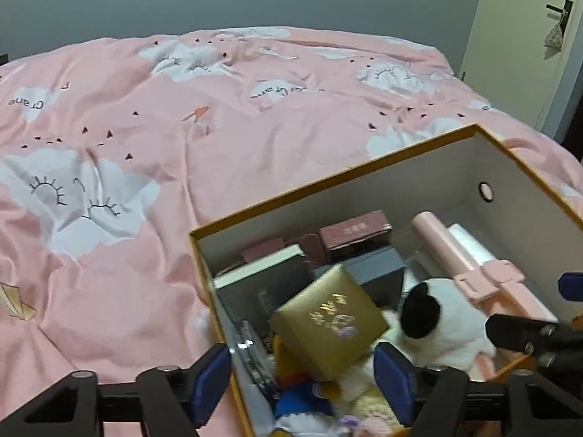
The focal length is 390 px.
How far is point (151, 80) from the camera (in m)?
0.735
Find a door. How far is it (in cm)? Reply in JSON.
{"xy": [532, 15], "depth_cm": 171.8}
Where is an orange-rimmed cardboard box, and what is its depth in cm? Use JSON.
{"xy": [412, 160], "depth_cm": 35.3}
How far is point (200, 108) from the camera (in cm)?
63.4
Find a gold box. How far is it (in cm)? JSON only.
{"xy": [329, 320], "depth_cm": 25.6}
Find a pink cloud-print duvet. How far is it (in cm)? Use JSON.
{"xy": [94, 171], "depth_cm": 47.6}
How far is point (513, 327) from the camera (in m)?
0.169
